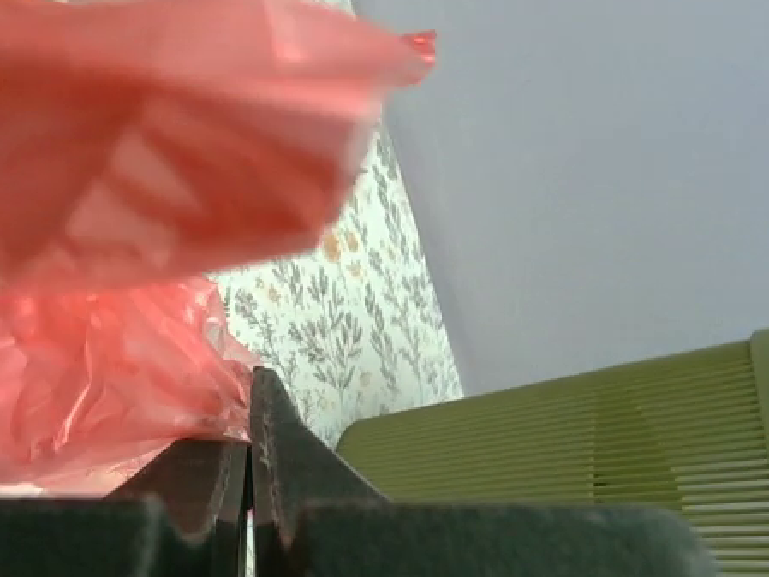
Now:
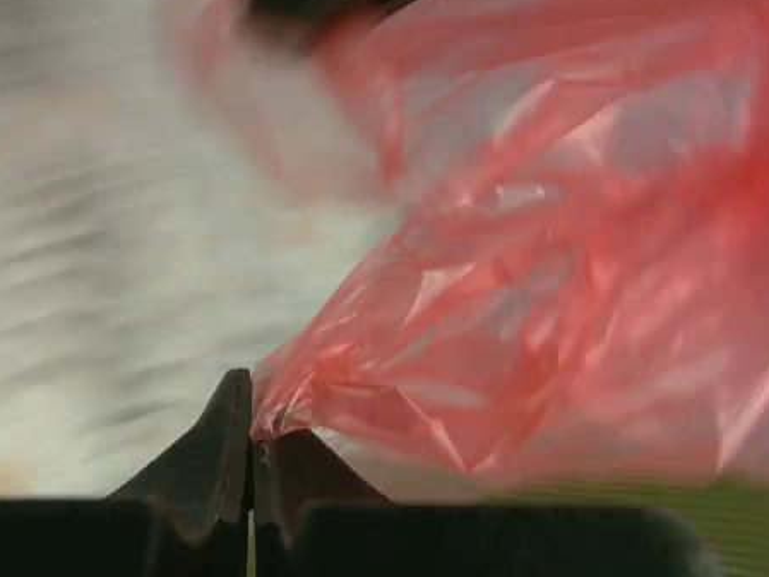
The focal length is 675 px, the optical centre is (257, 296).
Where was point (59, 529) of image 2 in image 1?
on the gripper
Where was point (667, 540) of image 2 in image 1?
on the gripper
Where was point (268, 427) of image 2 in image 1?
on the gripper
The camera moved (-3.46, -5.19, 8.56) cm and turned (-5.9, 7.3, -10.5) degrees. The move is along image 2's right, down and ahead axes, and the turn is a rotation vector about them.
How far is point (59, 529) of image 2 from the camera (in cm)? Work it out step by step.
Same point in image 1: it moves with the camera, so can't triangulate
Depth by eye ~ 3.3 cm
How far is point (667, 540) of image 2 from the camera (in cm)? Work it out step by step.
Same point in image 1: it moves with the camera, so can't triangulate
Depth by eye ~ 3.3 cm
